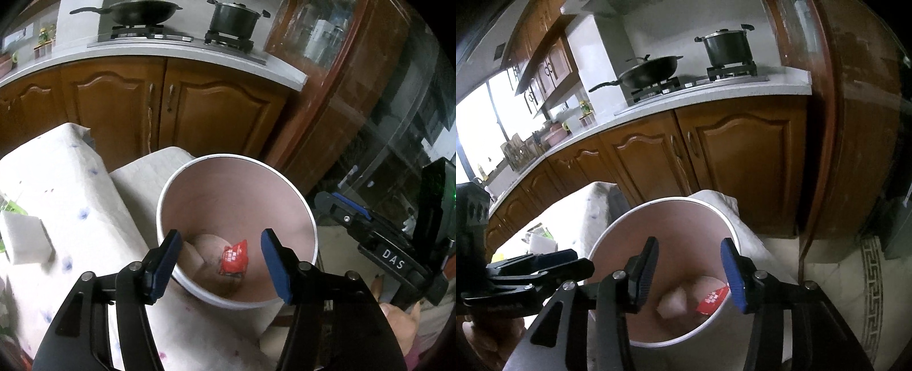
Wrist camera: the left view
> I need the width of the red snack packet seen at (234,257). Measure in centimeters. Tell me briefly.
Close to 5.4 centimetres.
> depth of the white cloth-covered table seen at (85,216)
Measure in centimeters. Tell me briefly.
The camera is 15.4 centimetres from the white cloth-covered table seen at (85,216).
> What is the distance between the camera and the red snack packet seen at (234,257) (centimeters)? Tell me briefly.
Maybe 33.0 centimetres.
